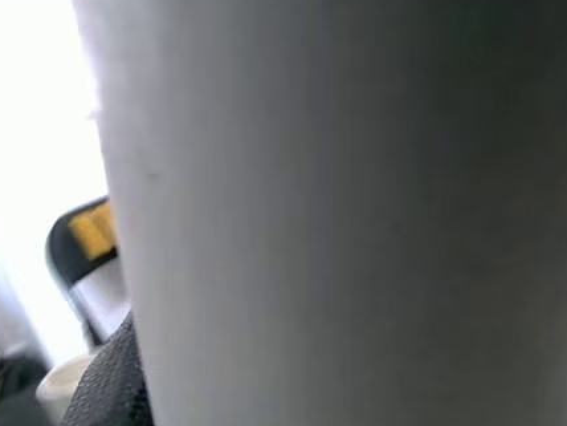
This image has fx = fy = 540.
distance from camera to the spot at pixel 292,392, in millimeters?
54 mm
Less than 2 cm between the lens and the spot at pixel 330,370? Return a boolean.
false
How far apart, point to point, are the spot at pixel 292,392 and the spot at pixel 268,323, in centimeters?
0.8 cm
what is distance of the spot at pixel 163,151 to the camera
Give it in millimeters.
49 mm
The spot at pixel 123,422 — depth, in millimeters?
63 mm
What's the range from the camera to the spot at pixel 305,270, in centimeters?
4.8 cm
